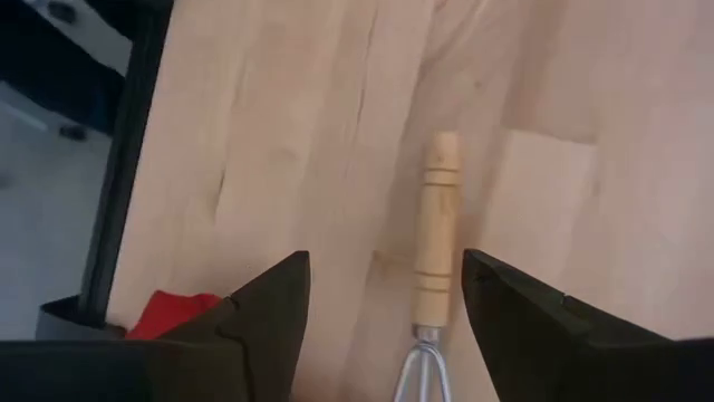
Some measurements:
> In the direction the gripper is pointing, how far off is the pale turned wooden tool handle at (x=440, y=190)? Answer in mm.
69 millimetres
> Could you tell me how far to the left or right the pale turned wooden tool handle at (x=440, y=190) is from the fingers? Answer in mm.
right: 31 millimetres
